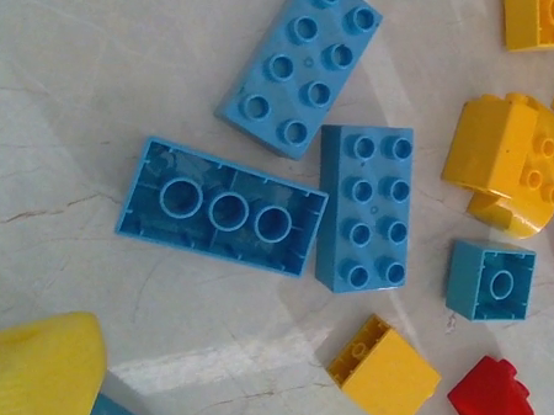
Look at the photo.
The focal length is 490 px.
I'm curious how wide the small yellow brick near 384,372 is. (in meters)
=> 0.041
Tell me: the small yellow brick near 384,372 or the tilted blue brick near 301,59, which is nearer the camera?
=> tilted blue brick
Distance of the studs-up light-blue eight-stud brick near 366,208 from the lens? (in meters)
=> 0.184
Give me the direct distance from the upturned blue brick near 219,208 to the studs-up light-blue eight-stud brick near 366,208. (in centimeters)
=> 5.5
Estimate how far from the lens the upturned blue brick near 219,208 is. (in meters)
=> 0.163
